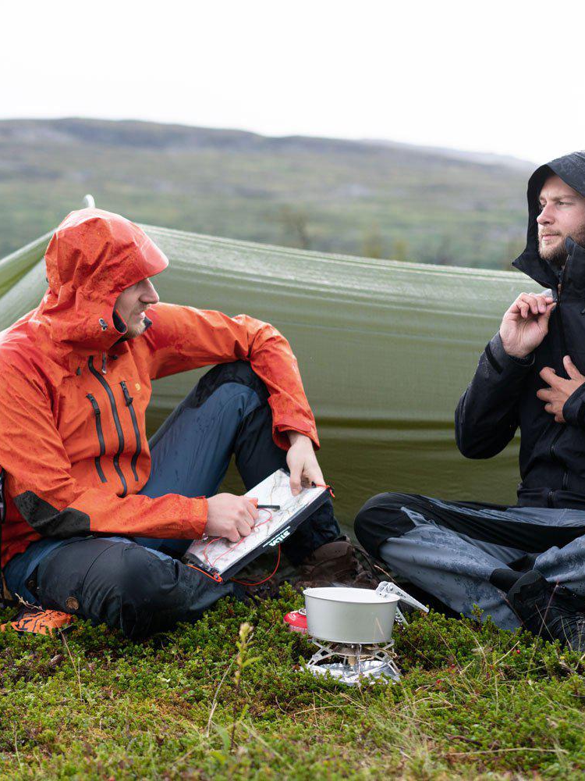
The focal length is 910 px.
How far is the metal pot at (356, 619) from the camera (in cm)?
235.0
